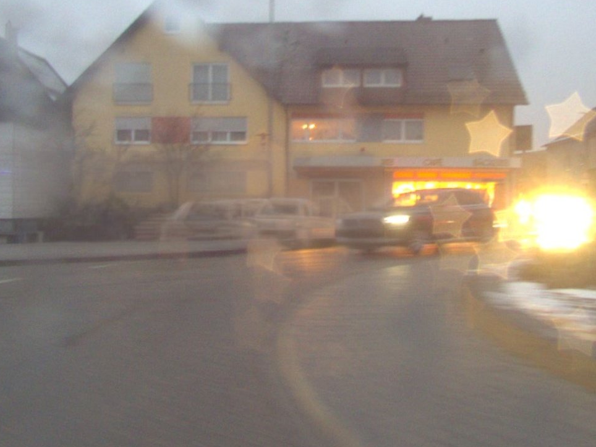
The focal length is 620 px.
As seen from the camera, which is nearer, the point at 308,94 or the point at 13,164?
the point at 308,94

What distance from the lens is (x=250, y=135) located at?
32.2 metres

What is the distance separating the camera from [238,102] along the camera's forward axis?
106ft

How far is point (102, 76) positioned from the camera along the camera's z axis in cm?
3280

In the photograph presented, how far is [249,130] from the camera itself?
32.2m

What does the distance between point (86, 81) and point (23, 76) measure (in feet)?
30.5

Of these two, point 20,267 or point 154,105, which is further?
point 154,105

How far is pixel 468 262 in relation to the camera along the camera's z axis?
1153 centimetres

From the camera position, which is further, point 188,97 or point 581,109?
point 581,109

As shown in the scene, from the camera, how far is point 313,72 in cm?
3339

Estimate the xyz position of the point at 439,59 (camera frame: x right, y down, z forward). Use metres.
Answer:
(7.86, -8.91, 33.68)

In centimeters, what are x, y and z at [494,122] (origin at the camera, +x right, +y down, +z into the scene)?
(1011, -501, 3114)

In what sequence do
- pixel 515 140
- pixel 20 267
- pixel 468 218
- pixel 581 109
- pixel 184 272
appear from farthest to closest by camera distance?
pixel 581 109
pixel 515 140
pixel 468 218
pixel 20 267
pixel 184 272

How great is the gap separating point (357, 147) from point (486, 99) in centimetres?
688

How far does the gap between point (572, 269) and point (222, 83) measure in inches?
1065

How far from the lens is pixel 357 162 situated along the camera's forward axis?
30.6 meters

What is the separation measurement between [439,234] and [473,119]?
58.1 feet

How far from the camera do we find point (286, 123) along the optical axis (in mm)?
32029

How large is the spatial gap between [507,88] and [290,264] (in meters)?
22.8

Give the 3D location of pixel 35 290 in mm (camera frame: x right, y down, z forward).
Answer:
(-4124, 1022, 9888)

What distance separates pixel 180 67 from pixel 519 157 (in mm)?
17937

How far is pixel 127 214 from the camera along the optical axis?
33.9 m

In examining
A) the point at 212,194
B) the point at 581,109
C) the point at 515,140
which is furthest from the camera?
the point at 581,109
